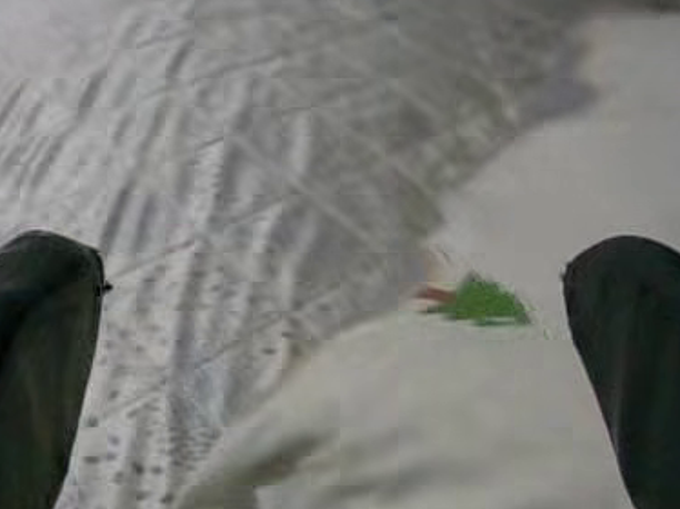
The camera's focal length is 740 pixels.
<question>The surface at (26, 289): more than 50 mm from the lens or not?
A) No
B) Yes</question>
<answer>B</answer>
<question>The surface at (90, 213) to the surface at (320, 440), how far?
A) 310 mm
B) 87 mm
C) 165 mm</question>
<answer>A</answer>
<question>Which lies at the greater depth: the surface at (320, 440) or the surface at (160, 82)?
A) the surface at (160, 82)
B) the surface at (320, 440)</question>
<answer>A</answer>
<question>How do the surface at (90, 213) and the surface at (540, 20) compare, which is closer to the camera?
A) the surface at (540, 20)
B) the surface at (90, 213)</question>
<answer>B</answer>
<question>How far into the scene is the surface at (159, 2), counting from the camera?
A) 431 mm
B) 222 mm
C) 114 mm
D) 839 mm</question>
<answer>D</answer>
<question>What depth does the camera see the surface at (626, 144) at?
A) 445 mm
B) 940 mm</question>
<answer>A</answer>
